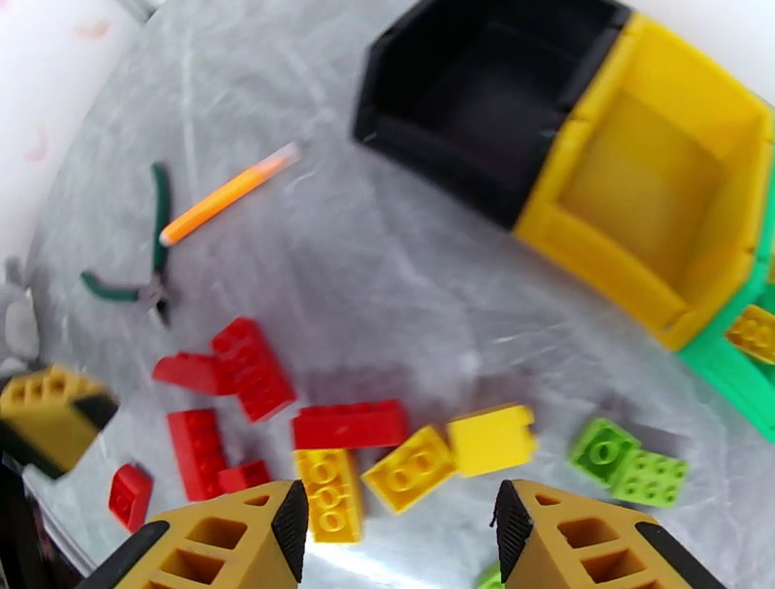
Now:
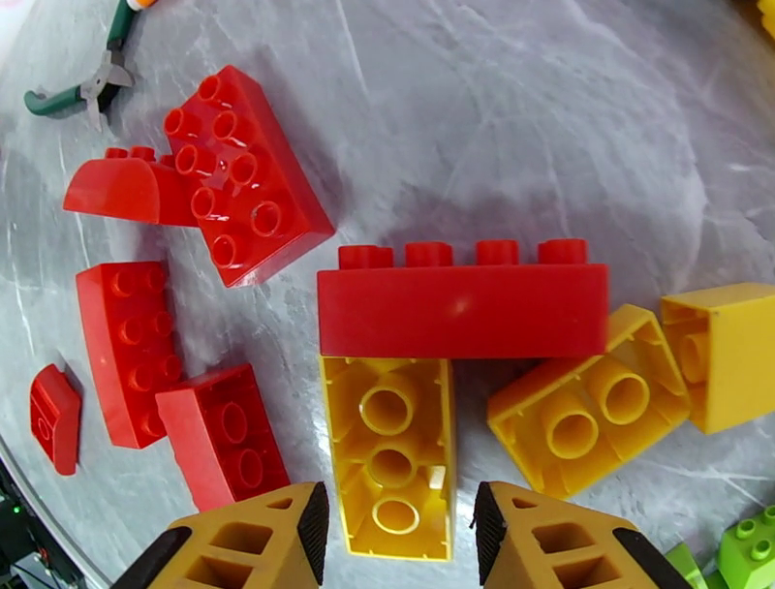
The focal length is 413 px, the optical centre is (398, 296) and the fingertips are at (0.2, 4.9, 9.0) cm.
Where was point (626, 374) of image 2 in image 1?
[420, 453]
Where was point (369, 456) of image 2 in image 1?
[317, 494]
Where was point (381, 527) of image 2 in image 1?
[325, 528]
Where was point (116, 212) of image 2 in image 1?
[191, 386]
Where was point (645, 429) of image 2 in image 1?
[434, 478]
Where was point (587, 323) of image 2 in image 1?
[393, 432]
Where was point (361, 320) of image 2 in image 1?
[308, 435]
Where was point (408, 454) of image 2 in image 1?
[335, 492]
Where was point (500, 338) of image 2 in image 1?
[358, 440]
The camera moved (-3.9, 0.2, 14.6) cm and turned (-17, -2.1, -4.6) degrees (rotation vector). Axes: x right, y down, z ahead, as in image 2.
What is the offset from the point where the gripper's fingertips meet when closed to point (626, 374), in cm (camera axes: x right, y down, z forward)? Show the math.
Match in image 1: (420, 453)
Lens distortion: too large to triangulate
Estimated depth ~ 8.6 cm
Right of the camera ~ 5.5 cm
Down from the camera ~ 1.9 cm
Offset = (right, down, depth) - fingertips = (5.5, 1.9, 8.6) - (0.2, 4.9, 9.0) = (5.3, -3.0, -0.4) cm
Between the fingers? no
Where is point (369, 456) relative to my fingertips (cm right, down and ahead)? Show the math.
Match in image 1: (317, 494)
Lens distortion: too large to triangulate
Estimated depth ~ 10.1 cm
Right of the camera ~ -0.8 cm
Down from the camera ~ 4.2 cm
Offset = (right, down, depth) - fingertips = (-0.8, 4.2, 10.1) - (0.2, 4.9, 9.0) = (-1.0, -0.7, 1.1) cm
Between the fingers? maybe
